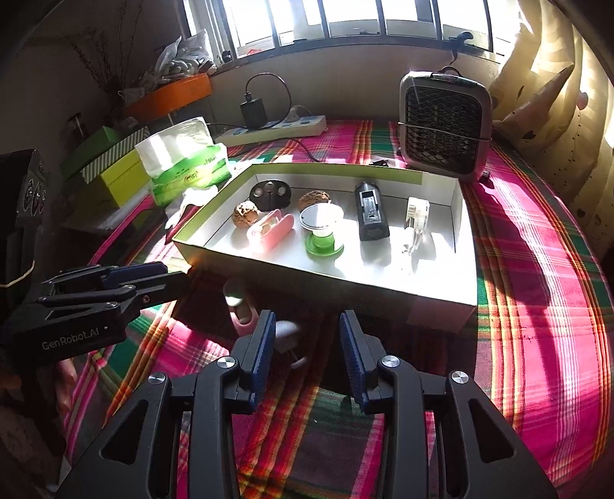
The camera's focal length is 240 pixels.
In terms of distance to the camera, which is greater: the pink clip near (271,230) or the shallow white box near (434,298)? -> the pink clip
How much greater is the camera distance to the small heater near (445,127) than to the spot at pixel (270,350)? -> 104 millimetres
Which lies at the greater depth: the spot at pixel (347,112) or the power strip near (276,129)? -> the spot at pixel (347,112)
